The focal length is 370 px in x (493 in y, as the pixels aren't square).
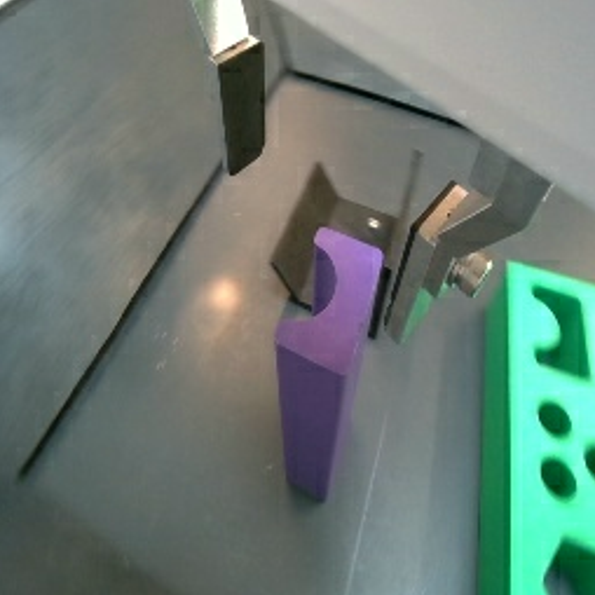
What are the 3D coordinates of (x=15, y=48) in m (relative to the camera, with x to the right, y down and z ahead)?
(-0.249, -0.165, 0.317)

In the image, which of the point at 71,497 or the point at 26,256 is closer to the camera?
the point at 71,497

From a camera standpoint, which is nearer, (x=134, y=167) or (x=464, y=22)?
(x=464, y=22)

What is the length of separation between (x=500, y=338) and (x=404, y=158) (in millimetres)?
225

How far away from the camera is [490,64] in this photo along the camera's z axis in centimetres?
6.2

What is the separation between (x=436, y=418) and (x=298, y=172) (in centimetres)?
26.4

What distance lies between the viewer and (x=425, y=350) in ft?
1.099

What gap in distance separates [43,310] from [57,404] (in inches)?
2.35

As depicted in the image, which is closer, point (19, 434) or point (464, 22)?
point (464, 22)

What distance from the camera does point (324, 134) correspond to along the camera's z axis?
1.584ft

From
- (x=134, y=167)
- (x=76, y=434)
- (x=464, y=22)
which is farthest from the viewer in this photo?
(x=134, y=167)

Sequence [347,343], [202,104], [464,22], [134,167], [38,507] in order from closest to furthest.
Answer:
[464,22] < [347,343] < [38,507] < [134,167] < [202,104]

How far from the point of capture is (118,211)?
35.2cm

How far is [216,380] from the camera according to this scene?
1.054 ft

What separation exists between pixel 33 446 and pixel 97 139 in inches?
8.46

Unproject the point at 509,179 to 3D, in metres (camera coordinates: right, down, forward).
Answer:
(0.050, -0.021, 0.087)

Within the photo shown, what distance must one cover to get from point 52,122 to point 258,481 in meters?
0.300

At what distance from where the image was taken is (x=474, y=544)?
0.262m

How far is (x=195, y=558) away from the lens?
0.257 metres

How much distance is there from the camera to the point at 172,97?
1.354 feet

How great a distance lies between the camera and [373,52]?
7.5 centimetres

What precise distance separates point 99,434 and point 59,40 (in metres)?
0.279

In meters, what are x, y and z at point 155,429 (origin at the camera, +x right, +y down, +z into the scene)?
(-0.117, 0.082, 0.300)
